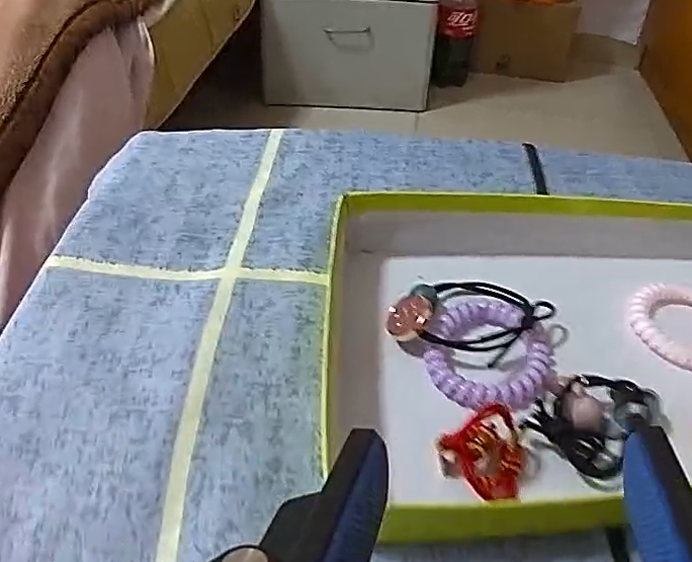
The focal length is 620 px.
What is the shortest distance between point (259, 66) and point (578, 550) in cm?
143.3

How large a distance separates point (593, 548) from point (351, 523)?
5.34 inches

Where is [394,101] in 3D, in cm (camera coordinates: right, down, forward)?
(9.9, -40.5, 137.3)

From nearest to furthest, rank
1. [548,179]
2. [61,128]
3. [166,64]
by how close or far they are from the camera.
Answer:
[548,179], [61,128], [166,64]

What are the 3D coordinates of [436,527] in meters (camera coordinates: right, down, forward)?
(0.025, 0.076, 0.181)

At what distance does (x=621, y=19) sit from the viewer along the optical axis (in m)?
1.557

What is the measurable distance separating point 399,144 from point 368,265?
0.105 metres

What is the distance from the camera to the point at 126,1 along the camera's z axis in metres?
0.810

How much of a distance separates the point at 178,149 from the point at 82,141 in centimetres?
30.9

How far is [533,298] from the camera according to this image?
0.890 feet

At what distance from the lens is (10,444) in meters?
0.217

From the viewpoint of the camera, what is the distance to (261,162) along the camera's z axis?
1.147ft

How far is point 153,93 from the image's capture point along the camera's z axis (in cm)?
87.7

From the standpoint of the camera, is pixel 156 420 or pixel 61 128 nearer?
pixel 156 420

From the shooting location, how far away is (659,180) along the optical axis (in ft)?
1.102

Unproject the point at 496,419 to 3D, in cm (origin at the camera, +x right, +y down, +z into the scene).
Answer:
(5.3, 5.1, 21.8)

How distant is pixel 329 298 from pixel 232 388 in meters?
0.053

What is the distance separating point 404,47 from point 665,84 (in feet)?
2.312

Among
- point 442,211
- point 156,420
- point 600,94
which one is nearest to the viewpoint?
point 156,420

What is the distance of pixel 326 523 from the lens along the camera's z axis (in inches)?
3.43

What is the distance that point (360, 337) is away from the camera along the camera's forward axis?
257 mm

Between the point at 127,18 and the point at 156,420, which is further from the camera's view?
the point at 127,18

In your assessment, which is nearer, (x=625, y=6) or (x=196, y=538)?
(x=196, y=538)
